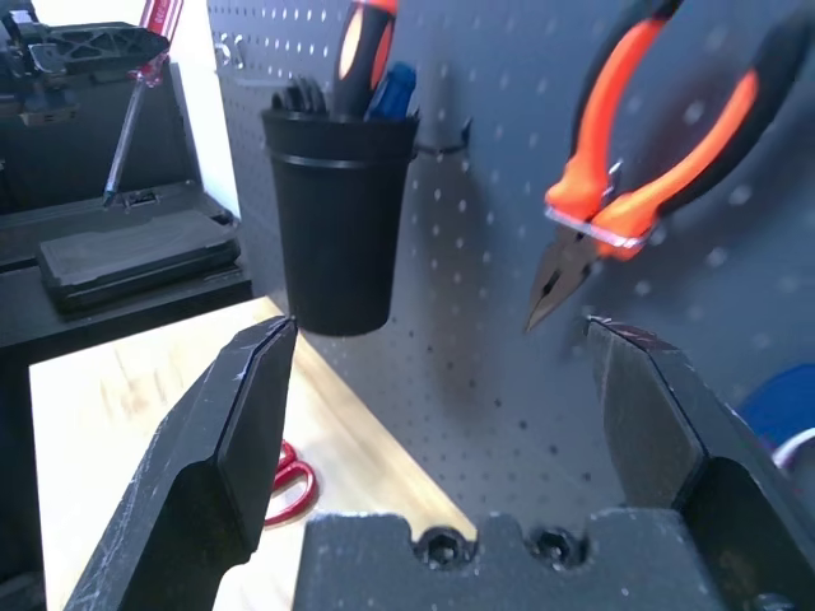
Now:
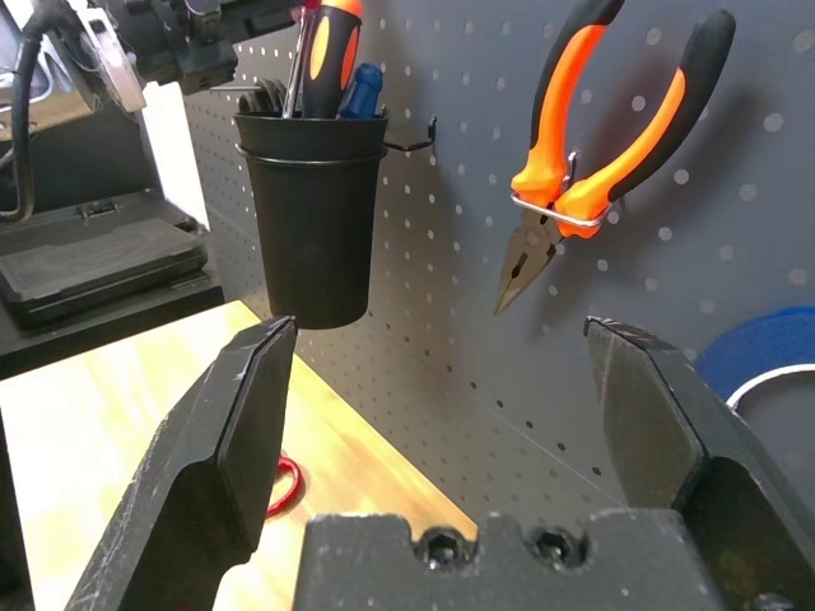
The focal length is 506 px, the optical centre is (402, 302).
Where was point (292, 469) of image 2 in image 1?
[307, 473]
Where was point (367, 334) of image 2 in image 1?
[389, 340]
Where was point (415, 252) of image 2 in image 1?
[443, 261]
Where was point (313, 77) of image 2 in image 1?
[343, 75]
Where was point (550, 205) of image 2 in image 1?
[589, 219]
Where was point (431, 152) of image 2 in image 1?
[463, 157]
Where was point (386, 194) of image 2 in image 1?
[415, 198]
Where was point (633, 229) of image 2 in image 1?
[680, 253]
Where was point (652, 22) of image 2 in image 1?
[716, 22]
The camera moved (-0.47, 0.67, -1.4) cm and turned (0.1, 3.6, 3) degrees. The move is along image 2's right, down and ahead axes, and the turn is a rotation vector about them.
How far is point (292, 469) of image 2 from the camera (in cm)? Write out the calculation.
Match in image 1: (307, 473)
Lens distortion: small
With the camera's turn undone = (307, 473) rotated by (-0.1, -3.6, -3) degrees = (283, 482)
Parallax in y = 482 - 469 = 13 px
Pixels from centre = 482 - 302 = 180 px
Depth = (focal length * move down - pixels from centre * move ahead) / parallax = (506 * 0.67 - 180 * (-1.4)) / 13 = (339.02 - (-252)) / 13 = 591.02 / 13 = 45.5 cm
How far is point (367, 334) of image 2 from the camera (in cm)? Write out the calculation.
Match in image 1: (389, 340)
Lens distortion: small
With the camera's turn undone = (389, 340) rotated by (-0.1, -3.6, -3) degrees = (359, 342)
Parallax in x = 359 - 367 = -8 px, too small to triangulate
Depth by eye ~ 45.7 cm
